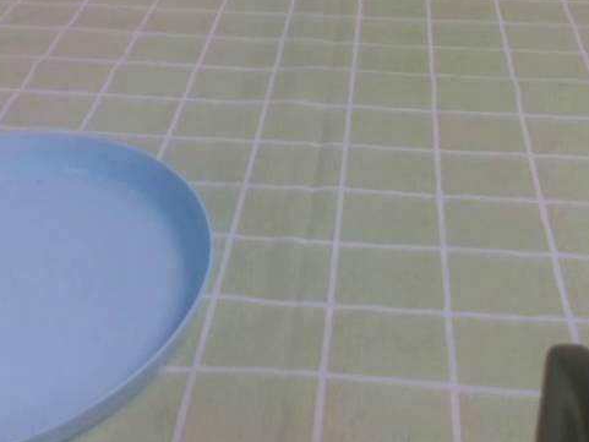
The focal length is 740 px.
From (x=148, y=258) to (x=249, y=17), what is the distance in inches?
10.28

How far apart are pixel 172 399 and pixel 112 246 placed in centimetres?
9.3

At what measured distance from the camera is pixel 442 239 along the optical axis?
351mm

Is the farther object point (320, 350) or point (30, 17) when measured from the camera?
point (30, 17)

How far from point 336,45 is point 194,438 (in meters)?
0.316

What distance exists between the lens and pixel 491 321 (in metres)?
0.309

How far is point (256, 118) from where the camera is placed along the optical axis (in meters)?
0.436

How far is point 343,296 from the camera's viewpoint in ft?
1.054

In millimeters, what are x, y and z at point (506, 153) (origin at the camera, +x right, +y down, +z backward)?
(115, -37, -405)

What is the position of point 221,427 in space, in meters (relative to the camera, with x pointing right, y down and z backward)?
(-0.027, 0.076, -0.270)

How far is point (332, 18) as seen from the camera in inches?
21.18

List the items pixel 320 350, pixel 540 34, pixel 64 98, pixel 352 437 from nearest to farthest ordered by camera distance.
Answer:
1. pixel 352 437
2. pixel 320 350
3. pixel 64 98
4. pixel 540 34

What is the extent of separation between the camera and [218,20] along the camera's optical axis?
1.766 feet

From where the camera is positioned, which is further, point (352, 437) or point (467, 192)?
point (467, 192)

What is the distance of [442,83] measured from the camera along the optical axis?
1.524 feet

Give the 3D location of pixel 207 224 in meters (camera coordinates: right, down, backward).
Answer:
(-0.038, 0.002, -0.331)

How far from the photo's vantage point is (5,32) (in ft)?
1.726

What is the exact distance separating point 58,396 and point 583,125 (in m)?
0.316

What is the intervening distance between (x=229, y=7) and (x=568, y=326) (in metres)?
0.357

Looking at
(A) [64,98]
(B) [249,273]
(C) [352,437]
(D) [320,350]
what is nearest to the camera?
(C) [352,437]

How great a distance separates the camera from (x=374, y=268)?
33.5 centimetres

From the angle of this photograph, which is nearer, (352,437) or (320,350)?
(352,437)

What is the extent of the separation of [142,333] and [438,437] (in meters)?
0.125
